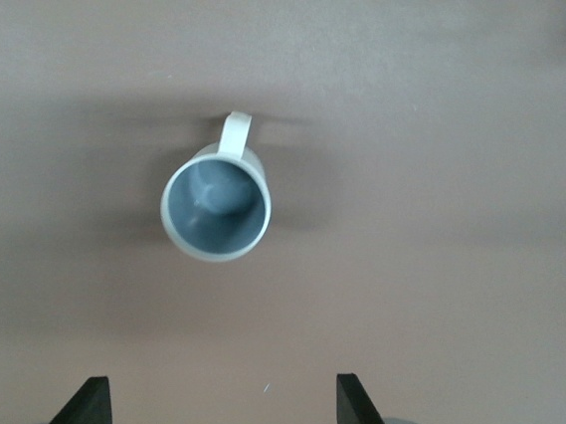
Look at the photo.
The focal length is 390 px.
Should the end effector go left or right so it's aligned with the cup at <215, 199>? Left
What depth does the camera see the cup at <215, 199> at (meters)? Approximately 0.378 m
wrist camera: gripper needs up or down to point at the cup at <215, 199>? Up
